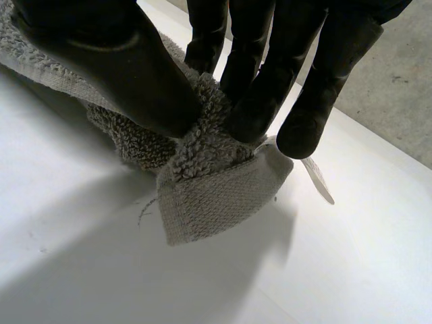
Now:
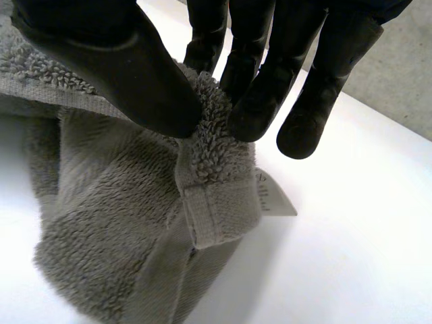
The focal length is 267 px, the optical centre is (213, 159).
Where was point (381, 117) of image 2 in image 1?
[336, 110]
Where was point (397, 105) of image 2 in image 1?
[351, 100]
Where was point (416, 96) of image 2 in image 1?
[368, 92]
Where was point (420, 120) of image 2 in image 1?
[371, 116]
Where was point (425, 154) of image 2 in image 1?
[375, 145]
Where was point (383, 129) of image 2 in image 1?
[337, 120]
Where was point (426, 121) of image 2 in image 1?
[376, 116]
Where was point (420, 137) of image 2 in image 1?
[371, 131]
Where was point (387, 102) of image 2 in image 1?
[341, 98]
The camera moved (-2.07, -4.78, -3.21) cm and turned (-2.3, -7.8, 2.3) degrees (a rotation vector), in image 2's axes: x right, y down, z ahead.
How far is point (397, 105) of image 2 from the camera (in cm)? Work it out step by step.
In image 1: (351, 100)
Lens distortion: small
Corrected for the turn = (351, 100) rotated by (2.3, 7.8, -2.3) degrees = (400, 76)
Disparity in y = 76 - 105 = -29 px
Pixels from centre = 76 - 159 = -83 px
Depth = (focal length · move down - pixels from centre · move ahead) / disparity = (267 · (-4.78) - (-83) · (-3.21)) / (-29) = (-1276.26 - 266.43) / (-29) = -1542.69 / (-29) = 53.2 cm
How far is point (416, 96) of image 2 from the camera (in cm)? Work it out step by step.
In image 1: (368, 92)
Lens distortion: small
Corrected for the turn = (368, 92) rotated by (2.3, 7.8, -2.3) degrees = (420, 66)
Disparity in y = 66 - 96 = -30 px
Pixels from centre = 66 - 159 = -93 px
Depth = (focal length · move down - pixels from centre · move ahead) / disparity = (267 · (-4.78) - (-93) · (-3.21)) / (-30) = (-1276.26 - 298.53) / (-30) = -1574.79 / (-30) = 52.5 cm
